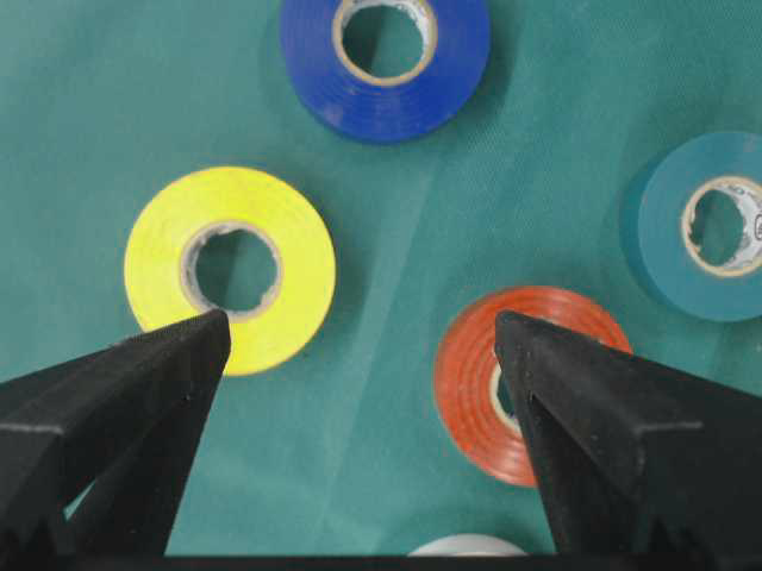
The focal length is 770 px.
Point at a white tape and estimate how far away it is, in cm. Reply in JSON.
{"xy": [466, 546], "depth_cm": 28.4}
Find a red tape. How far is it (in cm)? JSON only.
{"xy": [476, 391], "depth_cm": 27.6}
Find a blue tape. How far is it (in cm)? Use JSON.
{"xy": [385, 54], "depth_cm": 27.7}
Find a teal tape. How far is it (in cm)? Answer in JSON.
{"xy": [701, 232], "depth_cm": 28.9}
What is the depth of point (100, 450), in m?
0.096
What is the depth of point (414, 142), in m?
0.282
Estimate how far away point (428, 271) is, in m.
0.287
